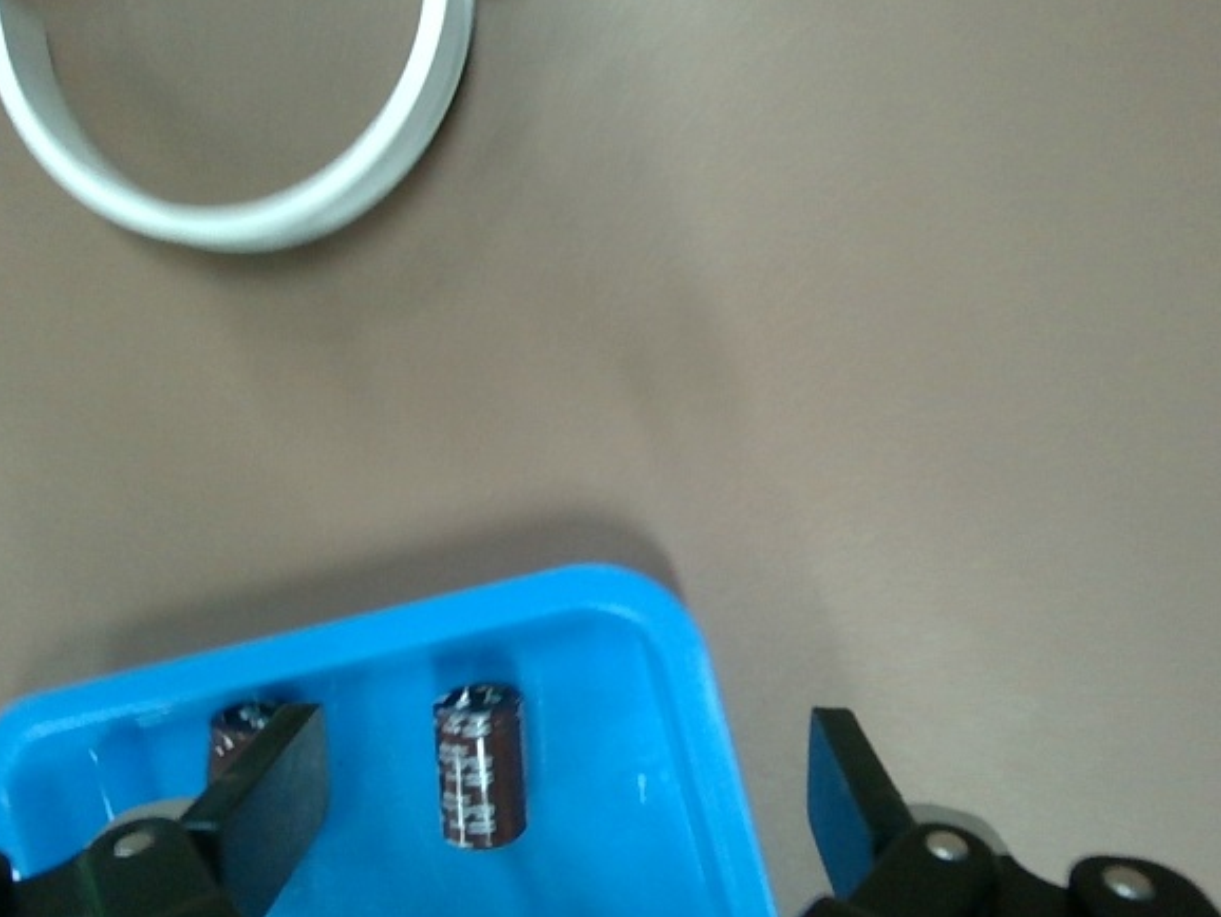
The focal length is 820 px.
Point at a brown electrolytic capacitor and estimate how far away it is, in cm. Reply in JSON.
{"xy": [478, 768], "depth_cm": 24.2}
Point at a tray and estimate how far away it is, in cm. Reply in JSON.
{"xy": [645, 687], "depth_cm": 28.2}
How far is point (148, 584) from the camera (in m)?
0.303
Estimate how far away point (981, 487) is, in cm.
26.7
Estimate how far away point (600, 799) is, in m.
0.287
